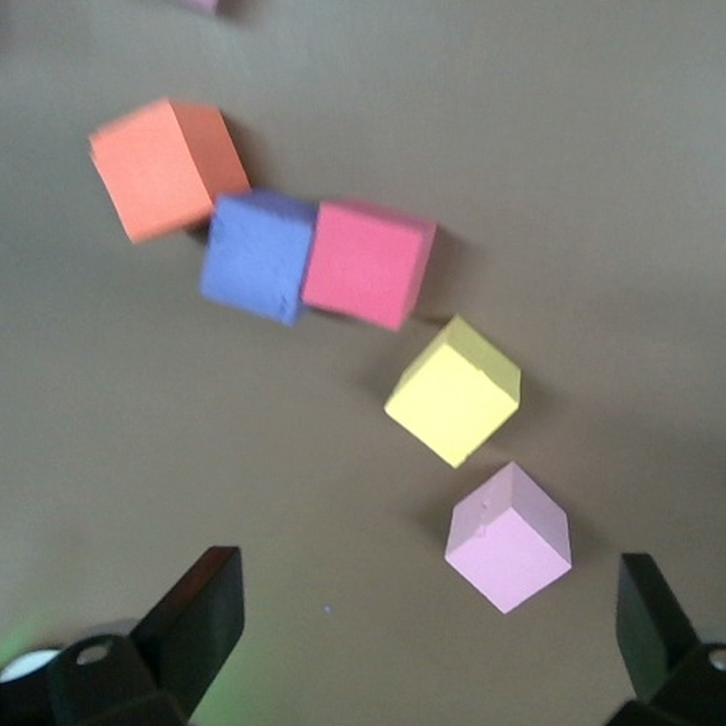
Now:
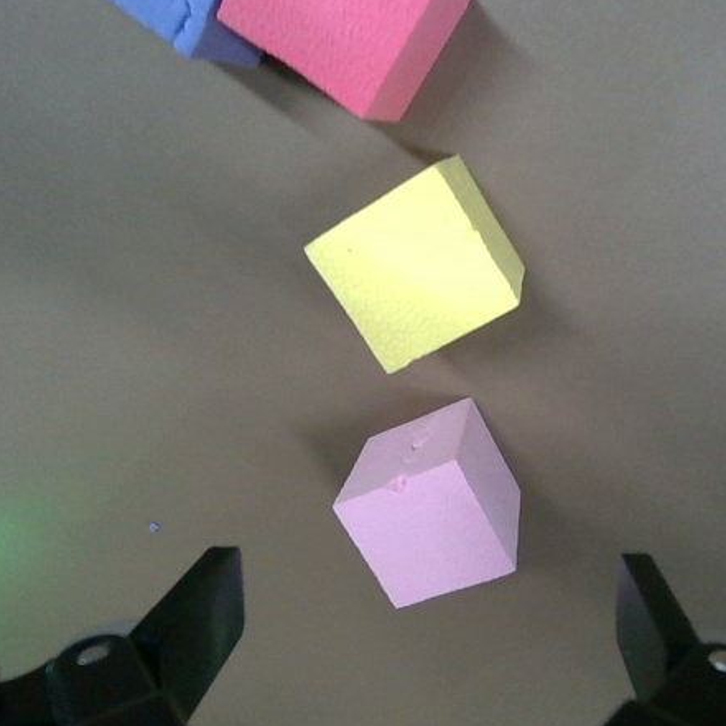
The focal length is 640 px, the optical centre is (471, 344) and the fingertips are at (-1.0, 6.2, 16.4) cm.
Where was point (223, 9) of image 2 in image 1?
[305, 295]
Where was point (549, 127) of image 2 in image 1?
[508, 282]
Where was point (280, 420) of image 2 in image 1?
[394, 513]
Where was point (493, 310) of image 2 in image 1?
[504, 413]
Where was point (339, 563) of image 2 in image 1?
[460, 597]
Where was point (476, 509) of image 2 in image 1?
[534, 535]
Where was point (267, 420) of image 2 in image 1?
[385, 514]
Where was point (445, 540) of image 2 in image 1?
[521, 560]
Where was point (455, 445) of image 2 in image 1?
[509, 497]
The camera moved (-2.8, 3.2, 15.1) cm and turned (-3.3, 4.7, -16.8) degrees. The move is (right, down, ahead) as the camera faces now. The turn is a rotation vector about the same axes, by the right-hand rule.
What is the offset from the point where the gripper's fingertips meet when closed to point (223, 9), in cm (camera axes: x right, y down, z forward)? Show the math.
In image 1: (305, 295)
Lens distortion: small
Without the rotation = (305, 295) rotated by (3.3, -4.7, 16.8) degrees = (274, 201)
Parallax in y = 201 - 9 = 192 px
Pixels from centre = 201 - 344 = -143 px
Depth = (focal length * move down - pixels from centre * move ahead) / parallax = (640 * 3.2 - (-143) * 15.1) / 192 = (2048 - (-2159.3)) / 192 = 4207.3 / 192 = 21.9 cm
Right of the camera: about -8.6 cm
Down from the camera: about -11.6 cm
Offset = (right, down, depth) - fingertips = (-8.6, -11.6, 21.9) - (-1.0, 6.2, 16.4) = (-7.6, -17.8, 5.5) cm
Between the fingers? no
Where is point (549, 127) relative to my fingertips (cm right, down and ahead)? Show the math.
In image 1: (508, 282)
Lens distortion: small
Without the rotation = (508, 282) rotated by (3.3, -4.7, 16.8) degrees = (478, 251)
Parallax in y = 251 - 127 = 124 px
Pixels from centre = 251 - 344 = -93 px
Depth = (focal length * move down - pixels from centre * move ahead) / parallax = (640 * 3.2 - (-93) * 15.1) / 124 = (2048 - (-1404.3)) / 124 = 3452.3 / 124 = 27.8 cm
Right of the camera = (x - centre x) * depth / focal length = (549 - 471) * 27.8 / 640 = 3.4 cm
Down from the camera = (y - centre y) * depth / focal length = (127 - 344) * 27.8 / 640 = -9.4 cm
Offset = (right, down, depth) - fingertips = (3.4, -9.4, 27.8) - (-1.0, 6.2, 16.4) = (4.4, -15.6, 11.4) cm
Between the fingers? no
